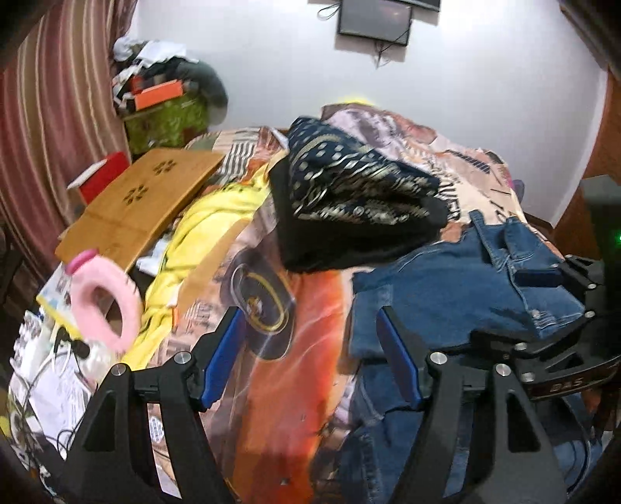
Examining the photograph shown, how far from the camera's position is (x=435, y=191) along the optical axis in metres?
0.279

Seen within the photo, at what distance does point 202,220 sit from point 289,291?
0.554 feet

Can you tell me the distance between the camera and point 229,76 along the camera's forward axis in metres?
1.145

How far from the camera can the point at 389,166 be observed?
27.5 centimetres

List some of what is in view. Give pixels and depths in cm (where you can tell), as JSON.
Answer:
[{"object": "green box", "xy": [167, 120], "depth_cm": 96.2}, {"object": "wooden lap table", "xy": [143, 202], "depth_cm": 47.0}, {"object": "printed orange sheet", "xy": [294, 387], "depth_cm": 23.8}, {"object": "pink fluffy ring", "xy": [104, 306]}, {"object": "dark blue patterned garment", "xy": [349, 182], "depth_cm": 27.0}, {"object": "yellow cloth", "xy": [202, 232], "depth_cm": 32.3}]

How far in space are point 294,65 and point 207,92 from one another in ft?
1.809

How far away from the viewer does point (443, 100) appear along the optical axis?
3.561 ft

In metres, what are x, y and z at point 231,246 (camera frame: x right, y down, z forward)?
(-0.107, -0.005, 0.312)

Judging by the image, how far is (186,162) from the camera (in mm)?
595

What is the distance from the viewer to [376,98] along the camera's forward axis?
3.873 feet

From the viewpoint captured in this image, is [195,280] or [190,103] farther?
[190,103]

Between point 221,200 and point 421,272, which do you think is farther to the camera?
point 221,200

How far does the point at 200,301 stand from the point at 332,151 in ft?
0.800

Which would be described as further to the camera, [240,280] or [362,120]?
[362,120]

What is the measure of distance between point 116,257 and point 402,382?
20.43 inches

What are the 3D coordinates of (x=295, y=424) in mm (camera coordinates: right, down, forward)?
(-16, 183, 202)

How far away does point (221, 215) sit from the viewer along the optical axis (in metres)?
0.342

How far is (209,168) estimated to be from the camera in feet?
1.912
